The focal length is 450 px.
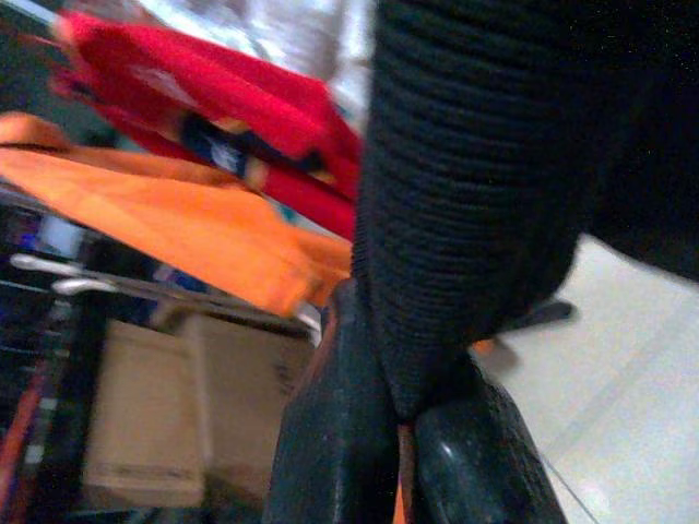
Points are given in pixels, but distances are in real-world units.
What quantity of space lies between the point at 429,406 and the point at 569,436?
79.1 centimetres

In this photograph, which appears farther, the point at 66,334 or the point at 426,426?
the point at 66,334

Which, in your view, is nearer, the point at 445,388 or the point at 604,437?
the point at 445,388

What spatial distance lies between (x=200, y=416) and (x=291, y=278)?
52.7cm

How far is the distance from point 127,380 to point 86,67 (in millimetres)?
596

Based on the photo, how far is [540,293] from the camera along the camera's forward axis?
0.063 m

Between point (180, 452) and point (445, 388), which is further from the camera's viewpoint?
point (180, 452)

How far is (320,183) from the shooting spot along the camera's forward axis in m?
0.707

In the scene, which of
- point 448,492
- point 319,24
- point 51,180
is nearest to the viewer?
point 448,492

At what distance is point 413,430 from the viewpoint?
0.063 metres

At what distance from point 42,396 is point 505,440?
95.8 cm

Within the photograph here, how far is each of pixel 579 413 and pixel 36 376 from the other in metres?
0.983

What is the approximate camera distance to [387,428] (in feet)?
0.188

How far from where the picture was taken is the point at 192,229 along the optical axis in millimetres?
421

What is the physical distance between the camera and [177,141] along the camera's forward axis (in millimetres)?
678

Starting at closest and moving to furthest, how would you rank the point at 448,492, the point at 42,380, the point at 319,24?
the point at 448,492 < the point at 319,24 < the point at 42,380

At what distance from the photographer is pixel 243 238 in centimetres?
44.1

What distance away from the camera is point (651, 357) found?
26.42 inches

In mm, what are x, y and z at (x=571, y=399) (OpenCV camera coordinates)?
(363, 230, 732)

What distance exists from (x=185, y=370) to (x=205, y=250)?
619 mm

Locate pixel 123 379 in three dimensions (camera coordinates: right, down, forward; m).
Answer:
(-0.458, 0.235, 0.872)

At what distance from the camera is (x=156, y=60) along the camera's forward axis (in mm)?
502

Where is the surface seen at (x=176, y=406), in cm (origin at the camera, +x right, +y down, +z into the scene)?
(-35.7, 29.2, 88.2)
